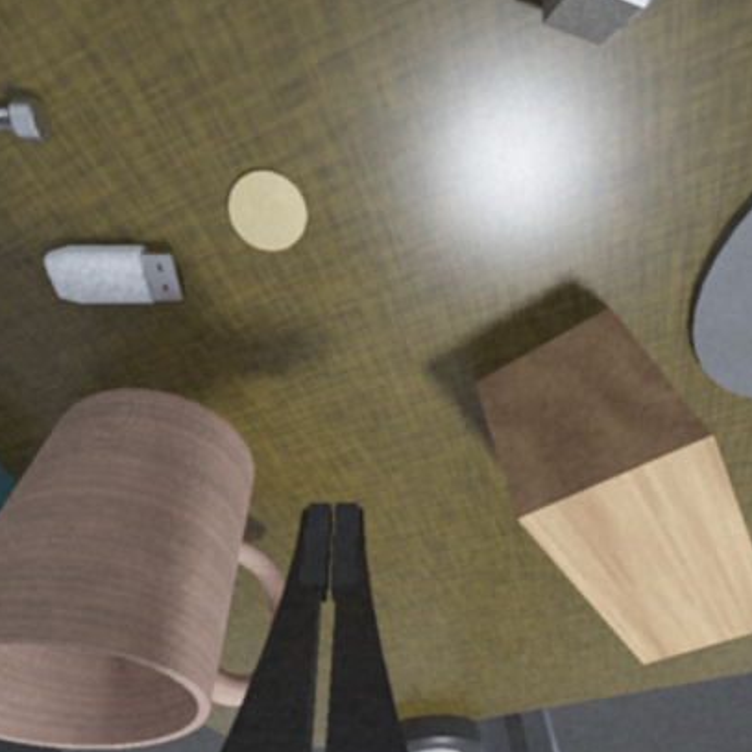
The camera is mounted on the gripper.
How far left or right should I steer the arm to line up with the coin at (266, 209)? A rough figure will do.
-> 2cm left
How far left or right should I steer the arm to line up with the mug at (100, 579)?
Options: 6cm left | 6cm right
-> 6cm left
How far left or right should I steer the arm to line up with the plug at (115, 274)?
Options: 6cm right | 6cm left
-> 6cm left
